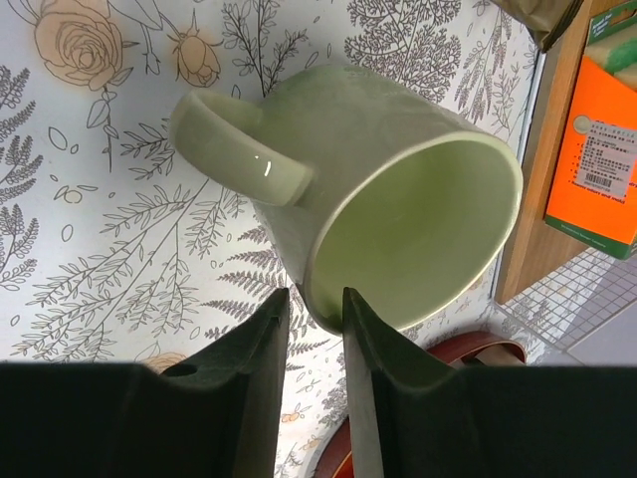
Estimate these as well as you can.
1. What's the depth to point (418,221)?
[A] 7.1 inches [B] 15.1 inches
A
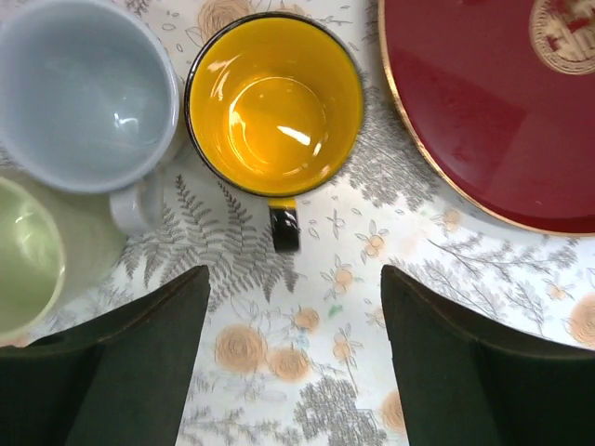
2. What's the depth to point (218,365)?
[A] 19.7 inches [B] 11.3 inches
B
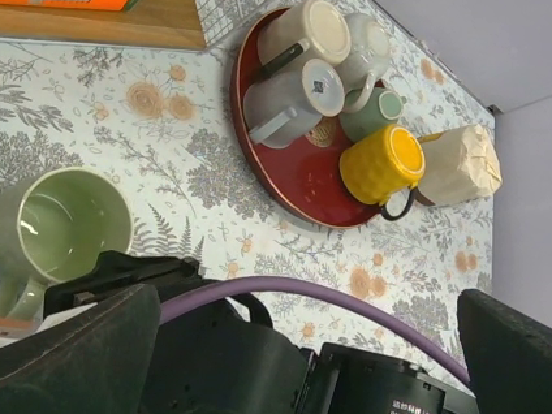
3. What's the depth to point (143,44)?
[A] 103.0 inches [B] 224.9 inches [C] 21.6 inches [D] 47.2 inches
C
